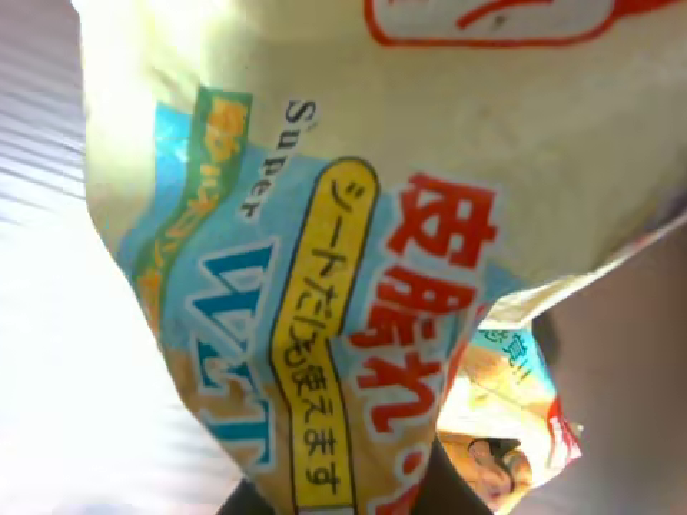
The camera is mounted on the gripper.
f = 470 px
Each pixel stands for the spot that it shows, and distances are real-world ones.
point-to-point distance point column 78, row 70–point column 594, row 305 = 0.176 meters.
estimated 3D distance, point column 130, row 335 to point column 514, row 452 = 0.132 meters.
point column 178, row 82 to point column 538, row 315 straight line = 0.137 meters.
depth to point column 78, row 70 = 0.102 meters.
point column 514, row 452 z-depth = 0.162 meters.
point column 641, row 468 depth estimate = 0.221 meters.
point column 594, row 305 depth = 0.170 meters.
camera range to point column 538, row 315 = 0.165 meters.
